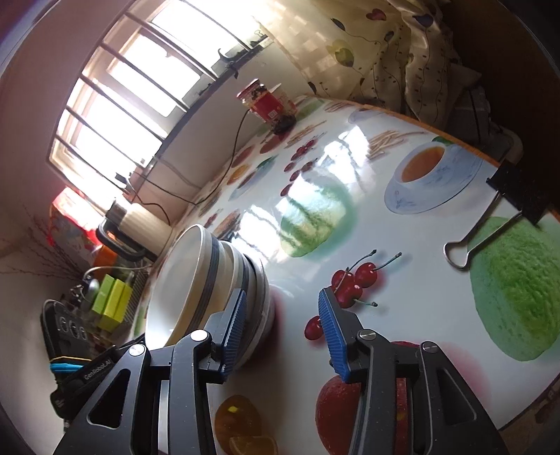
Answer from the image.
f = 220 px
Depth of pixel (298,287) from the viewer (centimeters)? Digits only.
17.9
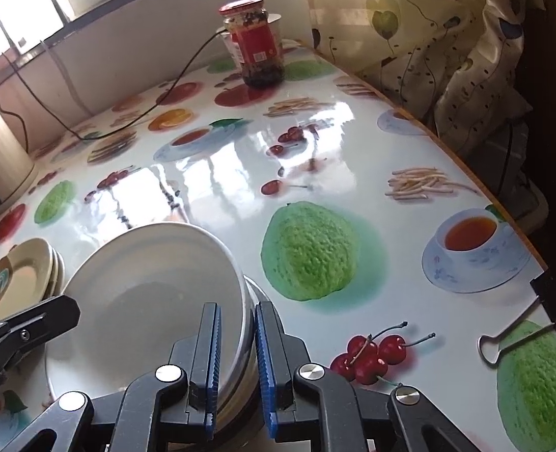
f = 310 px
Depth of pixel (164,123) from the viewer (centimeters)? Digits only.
44.2
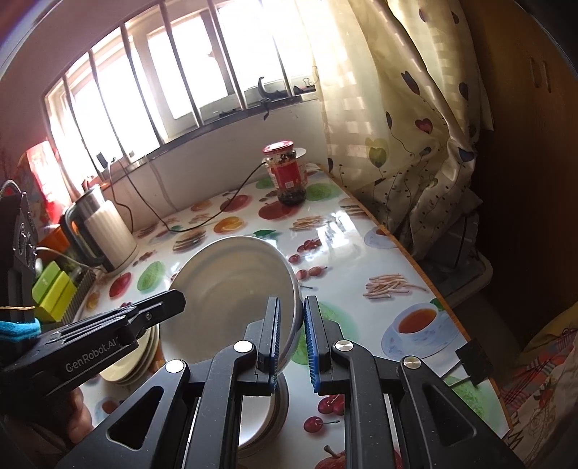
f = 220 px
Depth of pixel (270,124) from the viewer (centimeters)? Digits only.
58.6
